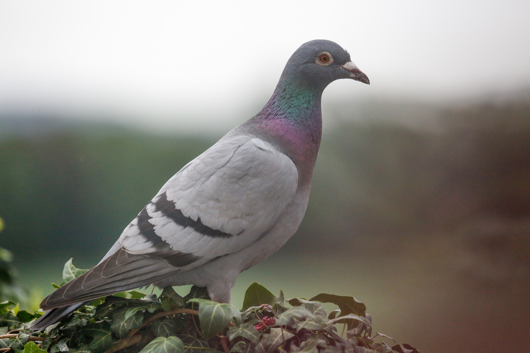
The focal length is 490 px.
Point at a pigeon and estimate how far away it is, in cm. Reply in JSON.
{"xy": [225, 196], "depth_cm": 36.0}
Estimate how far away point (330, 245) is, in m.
0.510
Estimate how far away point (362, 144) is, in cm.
51.1
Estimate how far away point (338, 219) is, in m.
0.516
